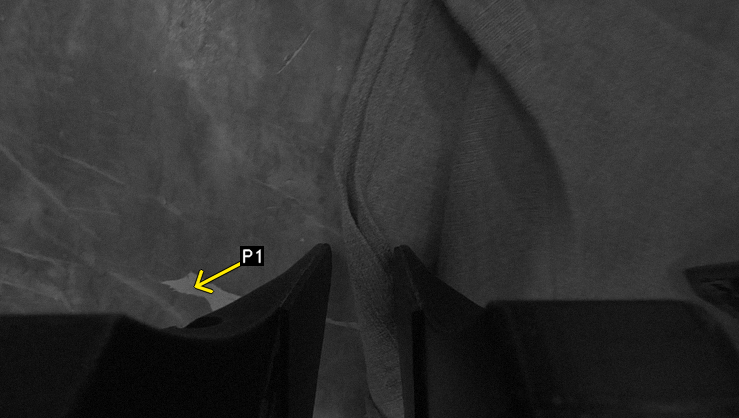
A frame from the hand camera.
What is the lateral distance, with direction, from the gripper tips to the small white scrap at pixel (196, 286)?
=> left: 0.069 m
